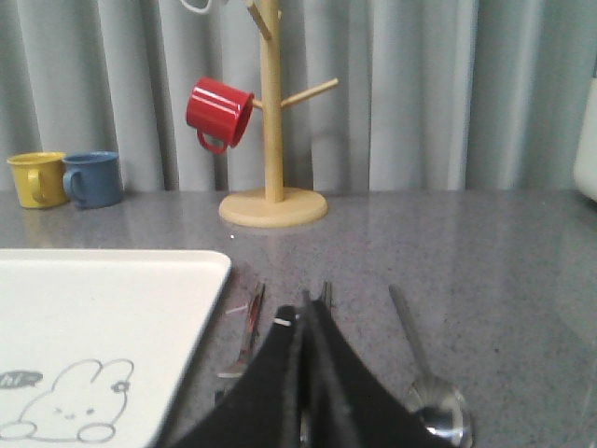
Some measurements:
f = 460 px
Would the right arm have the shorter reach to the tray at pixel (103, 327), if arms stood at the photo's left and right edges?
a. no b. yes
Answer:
a.
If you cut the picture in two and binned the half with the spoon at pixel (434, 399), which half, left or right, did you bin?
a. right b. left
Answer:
a.
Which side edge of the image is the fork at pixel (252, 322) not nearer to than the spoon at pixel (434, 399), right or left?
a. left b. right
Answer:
b.
